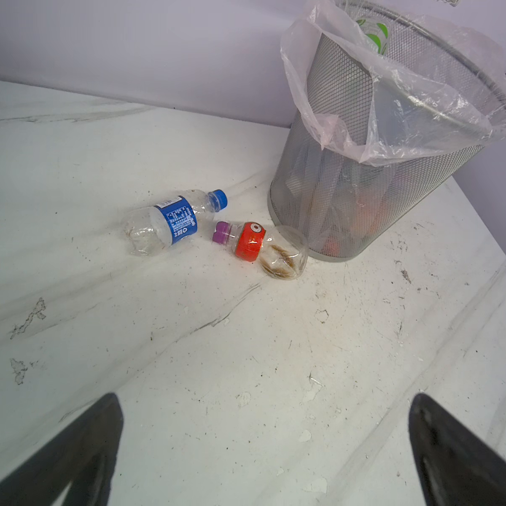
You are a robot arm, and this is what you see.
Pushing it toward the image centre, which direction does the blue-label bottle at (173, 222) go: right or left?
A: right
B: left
A
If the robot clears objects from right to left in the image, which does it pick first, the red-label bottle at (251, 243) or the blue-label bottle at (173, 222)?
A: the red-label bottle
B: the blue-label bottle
A
